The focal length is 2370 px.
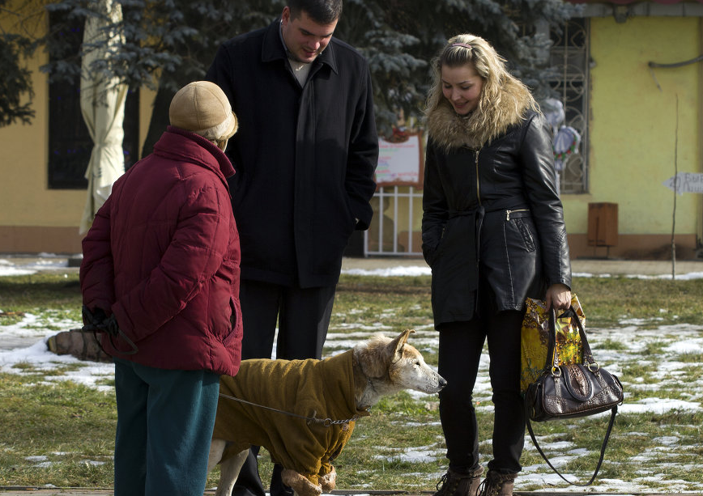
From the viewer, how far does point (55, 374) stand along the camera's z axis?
1787 cm

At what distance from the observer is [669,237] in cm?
4170

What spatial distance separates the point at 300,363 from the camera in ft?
30.1

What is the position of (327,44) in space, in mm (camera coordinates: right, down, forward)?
(-99, -847, 9841)

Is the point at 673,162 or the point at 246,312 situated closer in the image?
the point at 246,312

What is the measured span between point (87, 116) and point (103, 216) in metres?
22.6

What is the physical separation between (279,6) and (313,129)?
15.6 m

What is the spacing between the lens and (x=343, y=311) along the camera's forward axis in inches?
1005

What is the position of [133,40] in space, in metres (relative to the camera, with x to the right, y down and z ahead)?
(-2.43, -2.30, 26.32)

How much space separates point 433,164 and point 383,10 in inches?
690

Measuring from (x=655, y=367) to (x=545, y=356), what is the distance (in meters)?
8.65

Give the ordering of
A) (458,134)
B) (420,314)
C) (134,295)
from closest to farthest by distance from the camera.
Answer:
(134,295) < (458,134) < (420,314)

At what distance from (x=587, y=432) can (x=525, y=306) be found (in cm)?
402

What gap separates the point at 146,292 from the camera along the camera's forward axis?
805cm

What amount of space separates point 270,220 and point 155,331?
177 cm

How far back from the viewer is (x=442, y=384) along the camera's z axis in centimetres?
955

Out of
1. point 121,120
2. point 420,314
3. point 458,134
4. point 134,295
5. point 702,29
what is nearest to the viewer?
point 134,295

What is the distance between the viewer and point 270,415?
8.99m

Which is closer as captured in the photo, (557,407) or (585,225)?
(557,407)

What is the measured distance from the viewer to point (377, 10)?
2644cm

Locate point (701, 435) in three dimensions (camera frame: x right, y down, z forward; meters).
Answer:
(1.92, 1.03, 13.01)

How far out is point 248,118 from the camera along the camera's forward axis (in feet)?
32.7

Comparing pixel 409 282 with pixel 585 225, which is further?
pixel 585 225
